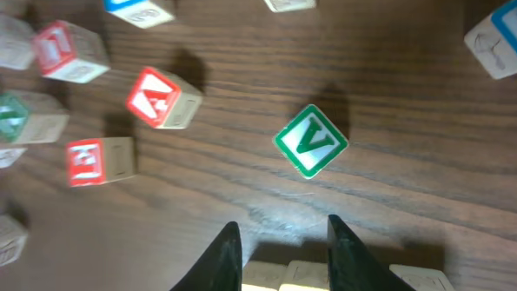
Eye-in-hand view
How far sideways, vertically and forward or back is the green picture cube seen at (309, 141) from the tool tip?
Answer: 18 millimetres to the right, 9 millimetres up, 64 millimetres forward
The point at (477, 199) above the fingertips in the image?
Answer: Yes
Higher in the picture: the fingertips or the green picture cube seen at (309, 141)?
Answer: The green picture cube seen at (309, 141)
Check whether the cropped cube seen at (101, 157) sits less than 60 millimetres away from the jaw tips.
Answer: No
